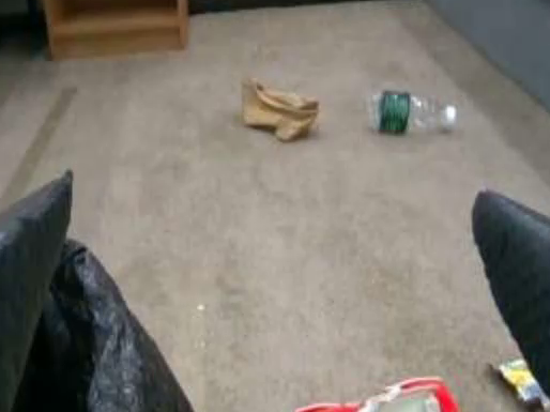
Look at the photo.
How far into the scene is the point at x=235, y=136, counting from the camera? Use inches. 43.6
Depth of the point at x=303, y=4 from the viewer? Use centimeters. 185.8
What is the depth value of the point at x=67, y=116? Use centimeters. 119.8
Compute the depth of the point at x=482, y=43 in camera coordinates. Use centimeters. 141.8
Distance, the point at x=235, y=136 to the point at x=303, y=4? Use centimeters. 88.1
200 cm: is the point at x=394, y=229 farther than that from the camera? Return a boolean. False
